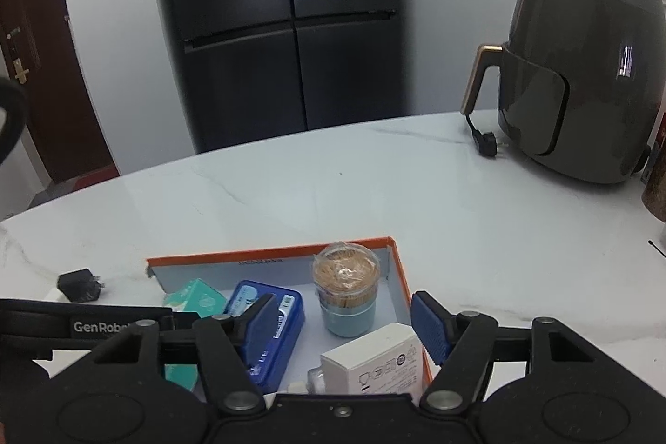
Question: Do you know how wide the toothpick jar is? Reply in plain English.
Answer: Approximately 0.043 meters.

